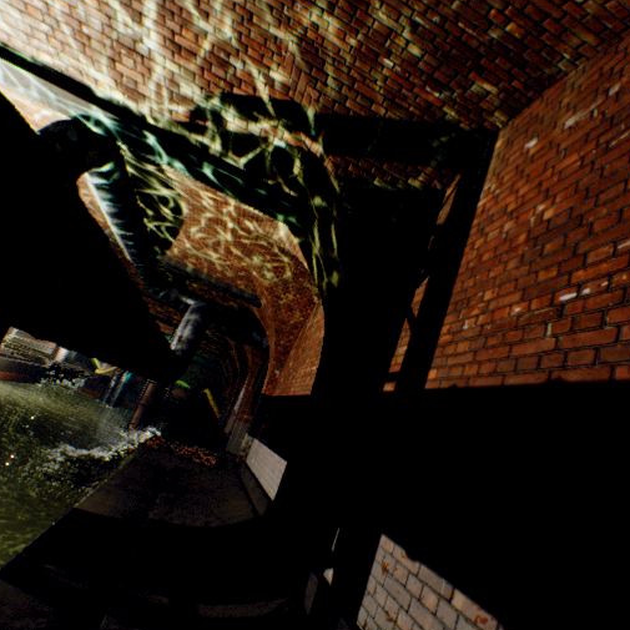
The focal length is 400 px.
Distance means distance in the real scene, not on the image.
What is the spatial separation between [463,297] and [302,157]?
2710mm

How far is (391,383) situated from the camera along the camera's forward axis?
3.55 metres

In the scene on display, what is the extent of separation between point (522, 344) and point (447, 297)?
112cm

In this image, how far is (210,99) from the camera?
441 cm

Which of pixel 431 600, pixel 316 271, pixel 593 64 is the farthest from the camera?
pixel 316 271

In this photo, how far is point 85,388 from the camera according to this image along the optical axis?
109 ft

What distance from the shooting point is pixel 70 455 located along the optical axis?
29.2 metres

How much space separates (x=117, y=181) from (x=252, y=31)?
11.9 ft

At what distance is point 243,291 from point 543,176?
7954 mm

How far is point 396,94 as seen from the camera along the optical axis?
145 inches

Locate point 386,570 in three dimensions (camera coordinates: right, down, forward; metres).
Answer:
(0.45, 1.61, 2.44)

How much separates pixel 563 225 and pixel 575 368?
37.1 inches

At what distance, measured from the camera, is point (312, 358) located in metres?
7.10

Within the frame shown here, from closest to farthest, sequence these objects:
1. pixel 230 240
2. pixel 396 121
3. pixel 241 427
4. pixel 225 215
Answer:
1. pixel 396 121
2. pixel 225 215
3. pixel 230 240
4. pixel 241 427

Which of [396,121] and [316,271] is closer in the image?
[396,121]

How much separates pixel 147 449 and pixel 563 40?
954cm

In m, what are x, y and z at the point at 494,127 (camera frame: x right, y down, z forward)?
(1.63, -1.69, 3.62)

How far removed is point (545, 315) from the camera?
2.09m

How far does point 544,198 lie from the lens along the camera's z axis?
2.55m

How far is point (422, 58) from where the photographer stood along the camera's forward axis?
10.8 feet

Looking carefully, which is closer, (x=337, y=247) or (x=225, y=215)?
(x=337, y=247)

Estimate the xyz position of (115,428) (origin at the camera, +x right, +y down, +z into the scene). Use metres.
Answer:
(-16.35, 9.37, 33.05)

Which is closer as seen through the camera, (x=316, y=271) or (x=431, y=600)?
(x=431, y=600)
